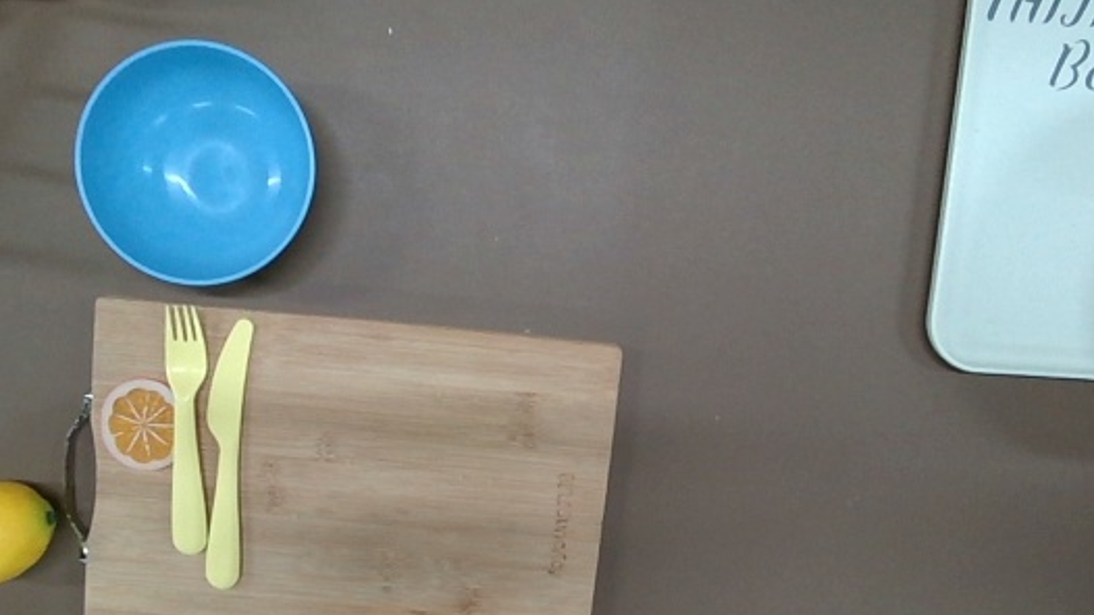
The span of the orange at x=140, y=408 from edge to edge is 4.4cm.
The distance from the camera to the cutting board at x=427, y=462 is 50.9cm.
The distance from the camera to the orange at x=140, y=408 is 49.8cm.
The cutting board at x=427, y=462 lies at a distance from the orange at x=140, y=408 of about 18.1cm.
